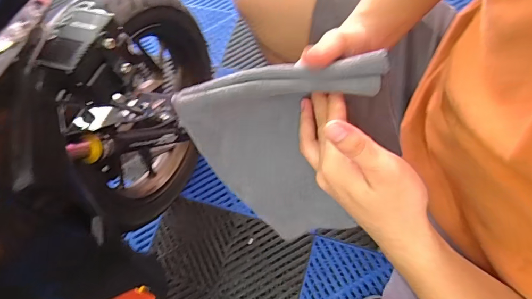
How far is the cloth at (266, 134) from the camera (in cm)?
36.3
